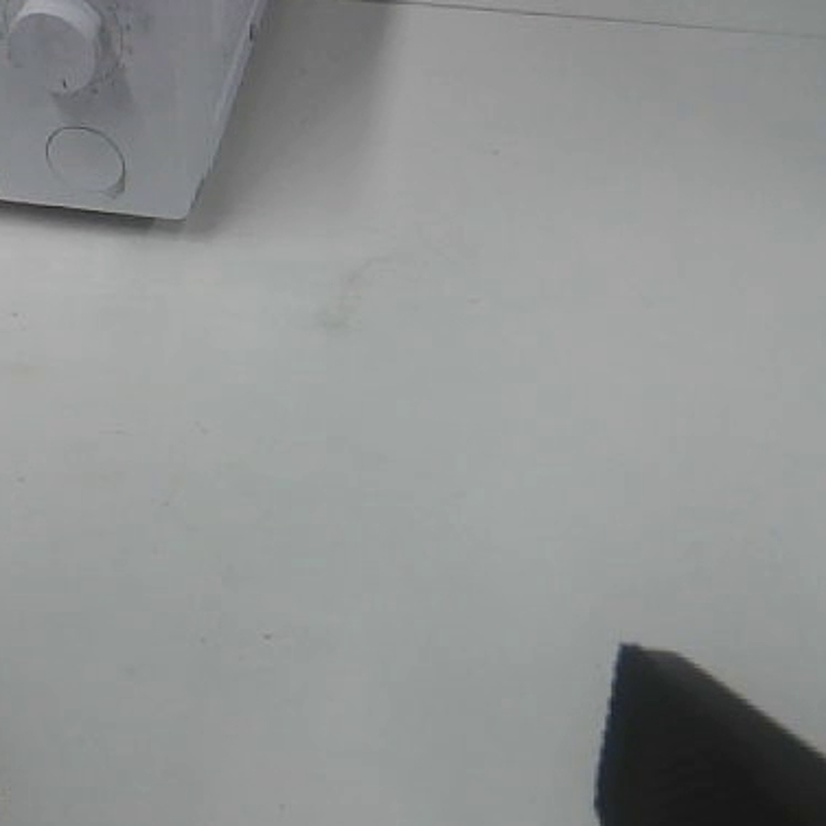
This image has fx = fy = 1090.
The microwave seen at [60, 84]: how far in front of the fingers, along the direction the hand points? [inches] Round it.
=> around 15 inches
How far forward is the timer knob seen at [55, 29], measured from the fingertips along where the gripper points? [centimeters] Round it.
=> around 37 centimeters
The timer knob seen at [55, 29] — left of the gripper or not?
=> yes
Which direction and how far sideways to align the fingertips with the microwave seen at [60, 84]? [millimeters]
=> left 88 millimeters
